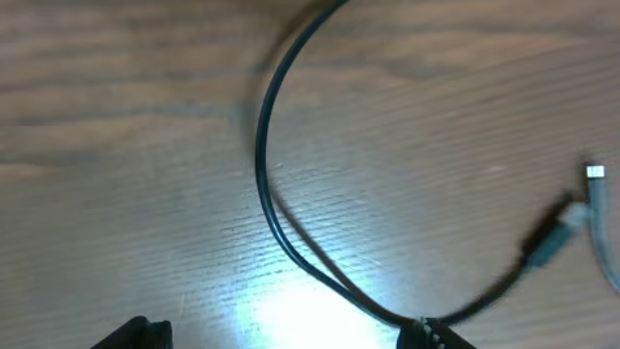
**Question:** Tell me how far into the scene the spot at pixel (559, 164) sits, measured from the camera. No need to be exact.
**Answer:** 23 cm.

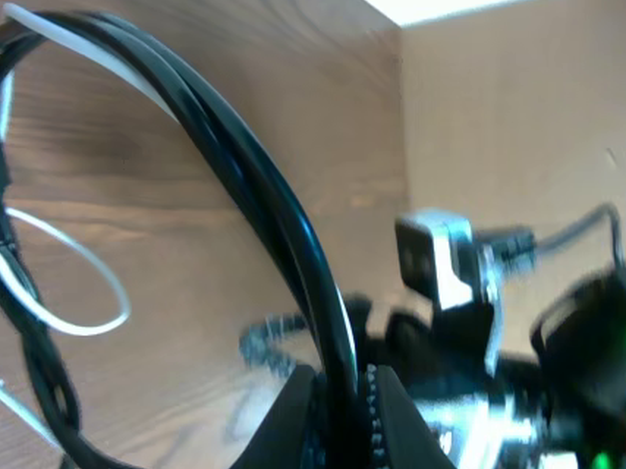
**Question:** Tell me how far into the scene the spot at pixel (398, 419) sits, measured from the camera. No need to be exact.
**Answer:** 7 cm.

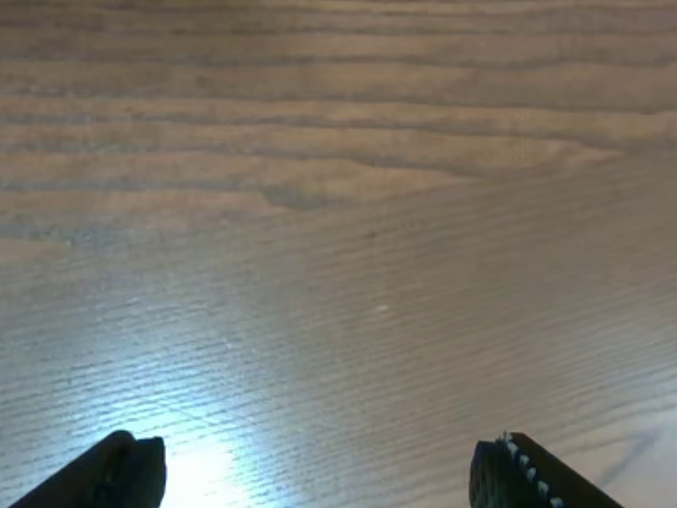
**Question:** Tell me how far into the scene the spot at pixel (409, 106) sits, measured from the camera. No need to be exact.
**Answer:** 27 cm.

